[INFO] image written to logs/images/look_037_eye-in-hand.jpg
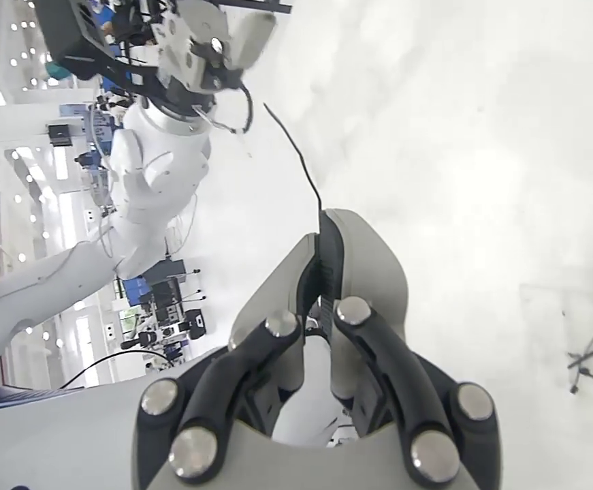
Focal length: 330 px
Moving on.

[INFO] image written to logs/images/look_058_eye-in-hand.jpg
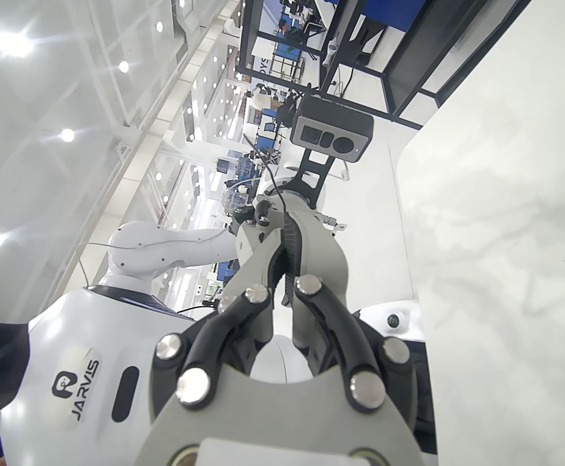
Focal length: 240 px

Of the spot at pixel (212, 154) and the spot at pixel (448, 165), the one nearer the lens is the spot at pixel (448, 165).
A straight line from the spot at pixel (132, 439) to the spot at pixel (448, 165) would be 60.6 cm long.
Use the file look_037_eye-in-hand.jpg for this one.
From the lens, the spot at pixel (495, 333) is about 24.7 cm away.
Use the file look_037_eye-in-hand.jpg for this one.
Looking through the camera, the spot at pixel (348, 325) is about 8.6 cm away.
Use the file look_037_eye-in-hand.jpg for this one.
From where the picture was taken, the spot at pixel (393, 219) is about 32.1 cm away.
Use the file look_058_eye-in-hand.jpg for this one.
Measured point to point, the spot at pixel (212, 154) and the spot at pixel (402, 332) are 578.9 cm apart.
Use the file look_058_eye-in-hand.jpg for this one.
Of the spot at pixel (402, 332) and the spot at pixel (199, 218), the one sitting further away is the spot at pixel (199, 218).
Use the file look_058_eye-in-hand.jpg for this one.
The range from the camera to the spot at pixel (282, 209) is 21.4 cm.
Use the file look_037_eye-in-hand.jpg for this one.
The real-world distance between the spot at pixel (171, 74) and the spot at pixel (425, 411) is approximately 32.6 cm.
